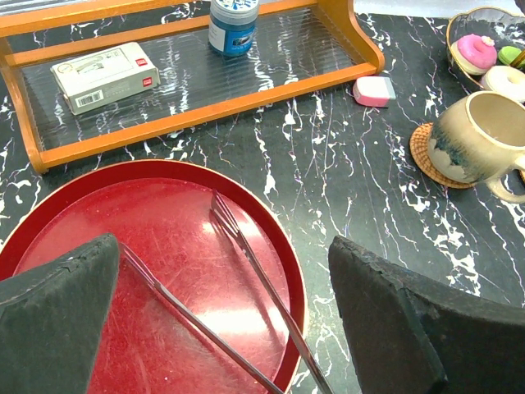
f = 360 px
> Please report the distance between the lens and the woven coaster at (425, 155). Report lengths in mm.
The camera sees the woven coaster at (425, 155) at a depth of 473mm.
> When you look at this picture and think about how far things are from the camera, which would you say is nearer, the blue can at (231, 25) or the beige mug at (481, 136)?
Weighing the blue can at (231, 25) against the beige mug at (481, 136) for camera distance, the nearer is the beige mug.
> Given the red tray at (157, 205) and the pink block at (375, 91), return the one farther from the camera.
Comparing the red tray at (157, 205) with the pink block at (375, 91), the object at greater depth is the pink block.
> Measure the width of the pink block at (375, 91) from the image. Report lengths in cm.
The pink block at (375, 91) is roughly 5.8cm across.
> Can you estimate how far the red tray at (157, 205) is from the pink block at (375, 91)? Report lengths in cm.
Measured point to point, the pink block at (375, 91) and the red tray at (157, 205) are 34.3cm apart.
